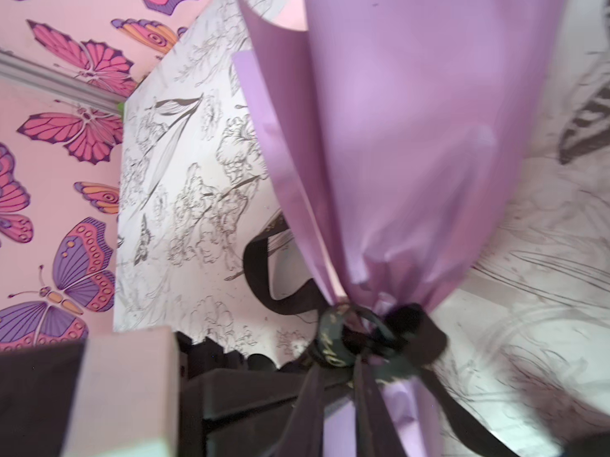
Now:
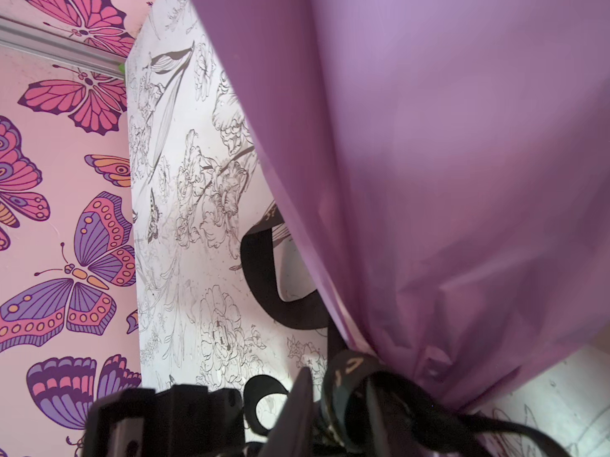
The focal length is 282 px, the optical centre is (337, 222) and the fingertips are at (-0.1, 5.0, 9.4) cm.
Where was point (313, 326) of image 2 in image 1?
[300, 313]
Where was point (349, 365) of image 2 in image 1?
[339, 309]
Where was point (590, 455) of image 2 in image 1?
[480, 364]
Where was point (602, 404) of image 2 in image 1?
[483, 330]
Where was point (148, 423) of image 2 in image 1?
[185, 359]
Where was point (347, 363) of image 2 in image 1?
[337, 309]
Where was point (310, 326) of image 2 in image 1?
[298, 314]
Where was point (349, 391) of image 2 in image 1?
[341, 322]
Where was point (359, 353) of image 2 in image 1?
[341, 303]
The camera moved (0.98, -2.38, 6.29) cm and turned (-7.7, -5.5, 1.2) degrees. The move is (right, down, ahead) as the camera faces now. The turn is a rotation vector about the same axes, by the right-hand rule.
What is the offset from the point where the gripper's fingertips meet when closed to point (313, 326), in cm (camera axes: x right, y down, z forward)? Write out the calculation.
In image 1: (300, 313)
Lens distortion: small
Corrected for the turn = (300, 313) rotated by (7.7, 5.5, -1.2) degrees = (330, 273)
Disparity in y = 273 - 326 = -53 px
Pixels from centre = 273 - 222 = 51 px
Depth = (focal length * move down - pixels from centre * move ahead) / disparity = (282 * (-2.38) - 51 * 6.29) / (-53) = (-671.16 - 320.79) / (-53) = -991.95 / (-53) = 18.7 cm
Right of the camera ≈ -1.6 cm
Down from the camera ≈ 6.5 cm
From the fingertips = (right, down, depth) - fingertips = (-1.6, 6.5, 18.7) - (-0.1, 5.0, 9.4) = (-1.5, 1.5, 9.3) cm
Between the fingers? no
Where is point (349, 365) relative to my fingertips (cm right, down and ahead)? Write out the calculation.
In image 1: (339, 309)
Lens distortion: small
Corrected for the turn = (339, 309) rotated by (7.7, 5.5, -1.2) degrees = (367, 269)
Disparity in y = 269 - 365 = -96 px
Pixels from centre = 269 - 222 = 47 px
Depth = (focal length * move down - pixels from centre * move ahead) / disparity = (282 * (-2.38) - 47 * 6.29) / (-96) = (-671.16 - 295.63) / (-96) = -966.79 / (-96) = 10.1 cm
Right of the camera ≈ 0.5 cm
Down from the camera ≈ 4.8 cm
From the fingertips = (right, down, depth) - fingertips = (0.5, 4.8, 10.1) - (-0.1, 5.0, 9.4) = (0.6, -0.2, 0.7) cm
Between the fingers? maybe
